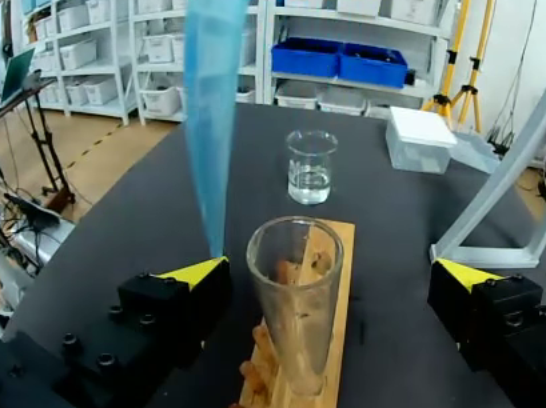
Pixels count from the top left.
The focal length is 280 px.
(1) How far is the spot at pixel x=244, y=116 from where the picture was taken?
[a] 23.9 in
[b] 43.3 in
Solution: a
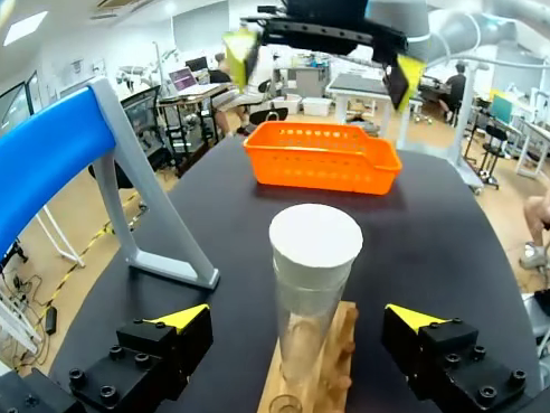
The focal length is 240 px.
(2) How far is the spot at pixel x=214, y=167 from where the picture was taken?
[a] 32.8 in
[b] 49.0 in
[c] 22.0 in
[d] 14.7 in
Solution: c
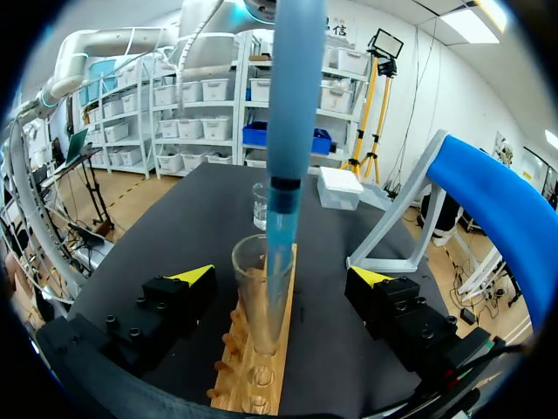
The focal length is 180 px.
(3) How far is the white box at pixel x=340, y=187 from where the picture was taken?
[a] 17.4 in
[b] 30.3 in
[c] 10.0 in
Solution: a
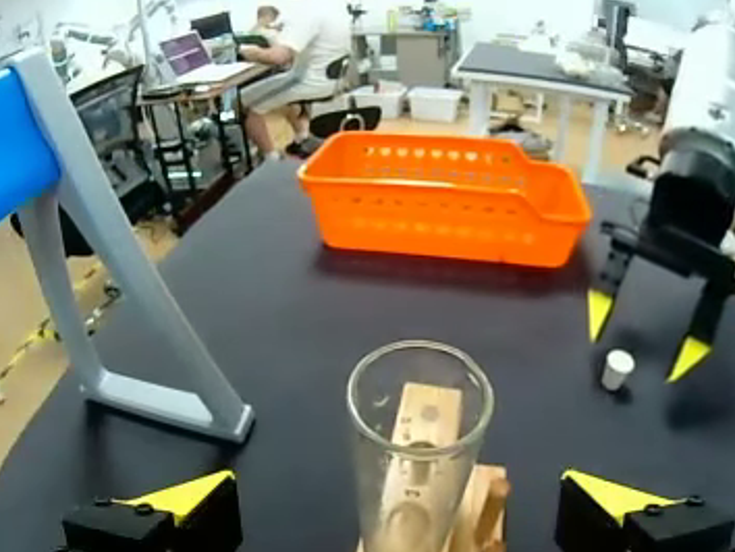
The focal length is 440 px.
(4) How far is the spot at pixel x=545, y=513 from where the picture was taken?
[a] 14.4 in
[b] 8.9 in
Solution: b
